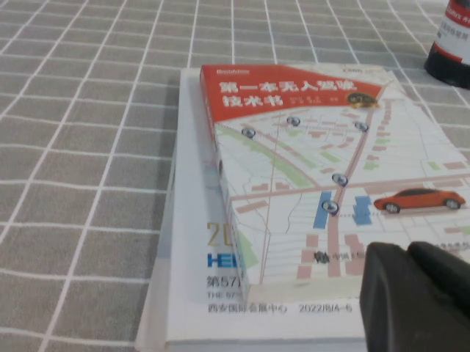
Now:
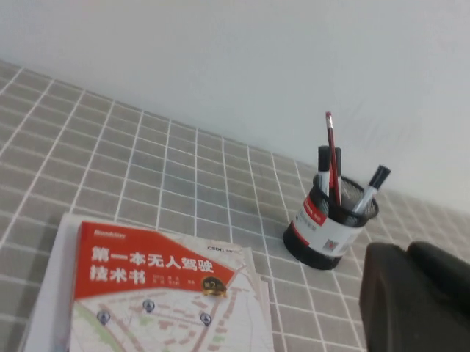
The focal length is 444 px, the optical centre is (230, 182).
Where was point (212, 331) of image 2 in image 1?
[373, 135]
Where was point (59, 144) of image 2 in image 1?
[158, 24]
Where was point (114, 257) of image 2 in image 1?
[244, 88]
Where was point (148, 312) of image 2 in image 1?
[295, 125]
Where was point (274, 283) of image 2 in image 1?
[428, 106]
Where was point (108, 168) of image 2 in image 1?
[212, 36]
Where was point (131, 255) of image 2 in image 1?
[261, 85]
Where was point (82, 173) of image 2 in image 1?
[188, 43]
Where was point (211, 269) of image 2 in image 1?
[354, 87]
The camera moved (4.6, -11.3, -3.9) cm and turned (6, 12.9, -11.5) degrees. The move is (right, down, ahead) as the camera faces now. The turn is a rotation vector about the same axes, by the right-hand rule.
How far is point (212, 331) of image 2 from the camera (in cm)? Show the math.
In image 1: (373, 135)
Lens distortion: small
Without the rotation = (373, 135) rotated by (-6, -12.9, 11.5) degrees = (270, 201)
Shift in y = 201 - 331 = -130 px
Pixels from centre = 201 - 182 = 19 px
Depth = (focal length * move down - pixels from centre * move ahead) / shift = (444 * (-11.3) - 19 * (-3.9)) / (-130) = (-5017.2 - (-74.1)) / (-130) = -4943.1 / (-130) = 38.0 cm
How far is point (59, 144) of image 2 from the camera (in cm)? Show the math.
In image 1: (158, 24)
Lens distortion: small
Without the rotation = (158, 24) rotated by (-6, -12.9, 11.5) degrees = (85, 46)
Shift in y = 46 - 144 = -98 px
Pixels from centre = 46 - 182 = -136 px
Depth = (focal length * move down - pixels from centre * move ahead) / shift = (444 * (-11.3) - (-136) * (-3.9)) / (-98) = (-5017.2 - 530.4) / (-98) = -5547.6 / (-98) = 56.6 cm
